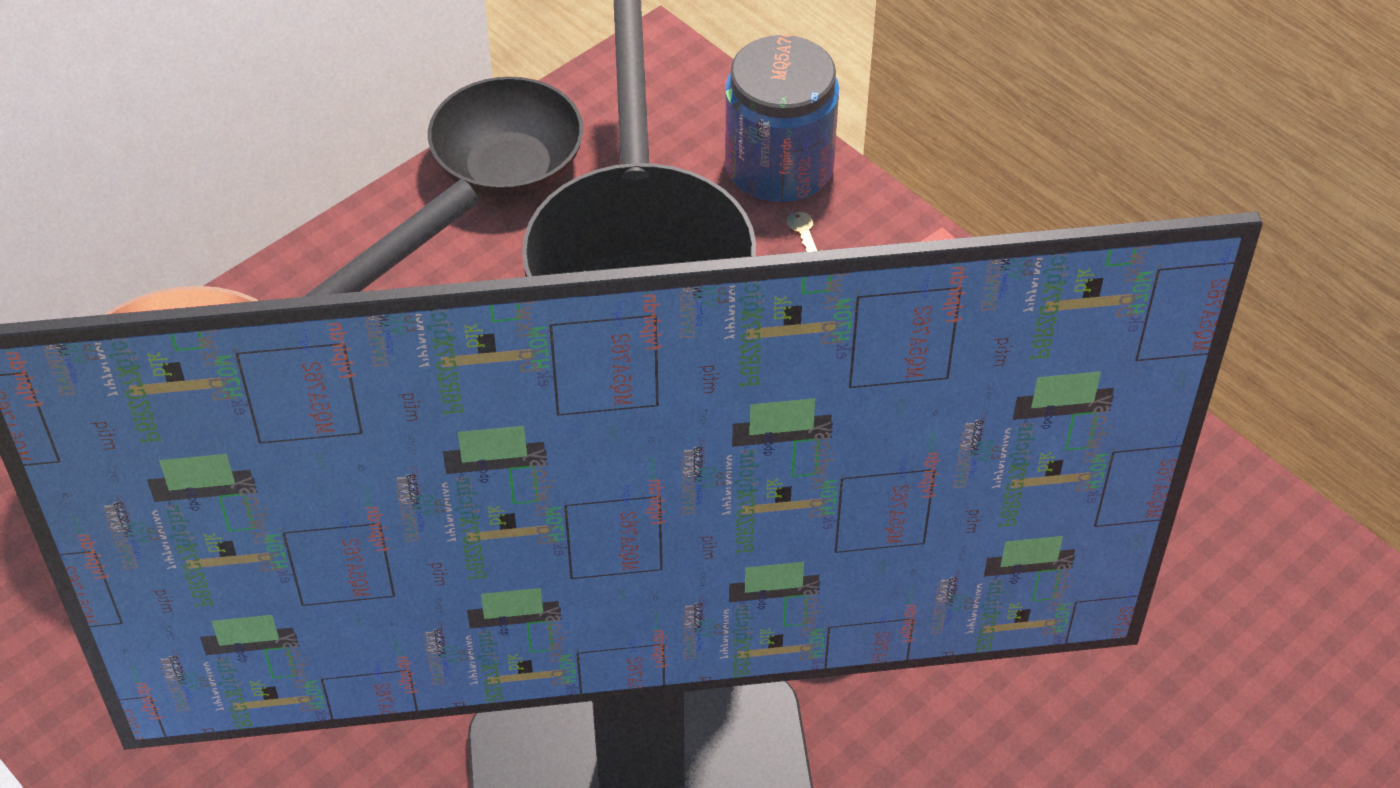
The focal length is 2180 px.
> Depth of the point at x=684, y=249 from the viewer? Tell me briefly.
The camera is 1.70 m from the point at x=684, y=249.
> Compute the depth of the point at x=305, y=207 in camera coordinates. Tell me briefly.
About 2.16 m.
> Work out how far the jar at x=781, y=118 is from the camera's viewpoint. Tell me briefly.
That's 1.67 m.
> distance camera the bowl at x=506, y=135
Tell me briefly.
Around 1.78 m.
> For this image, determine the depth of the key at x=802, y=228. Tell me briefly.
The key at x=802, y=228 sits about 1.72 m away.
